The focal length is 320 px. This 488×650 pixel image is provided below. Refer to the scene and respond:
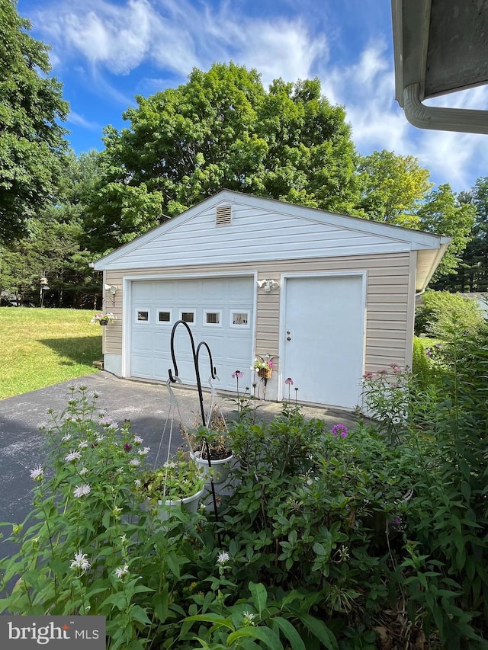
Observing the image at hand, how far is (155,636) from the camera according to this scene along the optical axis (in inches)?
36.3

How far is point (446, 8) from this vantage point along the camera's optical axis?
5.22ft

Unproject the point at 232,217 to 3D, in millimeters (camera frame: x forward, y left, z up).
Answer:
(5555, 193, 1875)

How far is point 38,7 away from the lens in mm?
7000

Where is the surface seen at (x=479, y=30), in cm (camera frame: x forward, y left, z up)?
(166, -123, 154)

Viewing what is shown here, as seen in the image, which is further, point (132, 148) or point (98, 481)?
point (132, 148)

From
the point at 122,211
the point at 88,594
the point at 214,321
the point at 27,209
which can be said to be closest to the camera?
the point at 88,594

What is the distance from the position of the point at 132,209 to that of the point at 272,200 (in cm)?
728

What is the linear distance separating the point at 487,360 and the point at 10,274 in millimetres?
25348

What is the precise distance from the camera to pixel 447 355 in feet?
4.70

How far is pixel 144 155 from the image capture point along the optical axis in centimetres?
1190

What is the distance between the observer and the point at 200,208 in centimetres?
586

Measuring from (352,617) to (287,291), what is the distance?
14.2 feet

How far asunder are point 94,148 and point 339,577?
101ft

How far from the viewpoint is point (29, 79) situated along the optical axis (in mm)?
8664

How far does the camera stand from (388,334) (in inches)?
171

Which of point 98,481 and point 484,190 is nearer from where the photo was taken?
point 98,481

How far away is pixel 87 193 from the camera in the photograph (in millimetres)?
12602

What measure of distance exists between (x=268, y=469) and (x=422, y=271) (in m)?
5.69

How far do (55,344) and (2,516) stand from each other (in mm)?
8345

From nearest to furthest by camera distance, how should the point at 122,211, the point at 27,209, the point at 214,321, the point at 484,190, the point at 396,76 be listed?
the point at 396,76 < the point at 214,321 < the point at 27,209 < the point at 122,211 < the point at 484,190

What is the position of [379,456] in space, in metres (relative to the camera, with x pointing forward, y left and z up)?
(1.46, -0.62, -0.61)

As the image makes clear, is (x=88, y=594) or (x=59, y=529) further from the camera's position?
(x=59, y=529)
